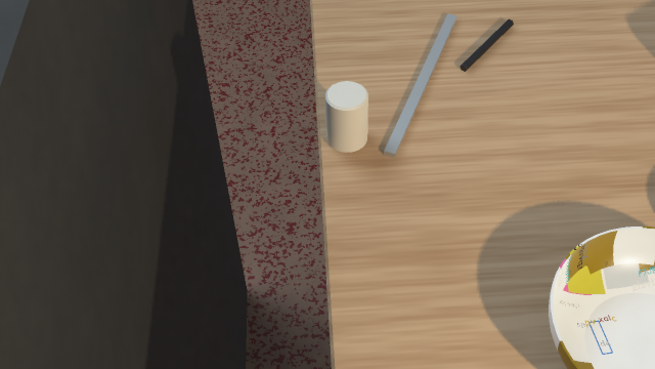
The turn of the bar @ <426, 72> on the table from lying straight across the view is 69°.
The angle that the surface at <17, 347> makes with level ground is 90°.
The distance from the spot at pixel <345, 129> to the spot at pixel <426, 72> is 0.108 m.
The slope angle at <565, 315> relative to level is 39°.
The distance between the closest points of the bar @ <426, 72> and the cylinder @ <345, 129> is 0.016 m.
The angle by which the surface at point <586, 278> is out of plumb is 50°.
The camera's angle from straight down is 41°.
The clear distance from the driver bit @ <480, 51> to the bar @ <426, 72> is 0.019 m.
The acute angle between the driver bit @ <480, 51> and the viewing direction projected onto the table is 41°.
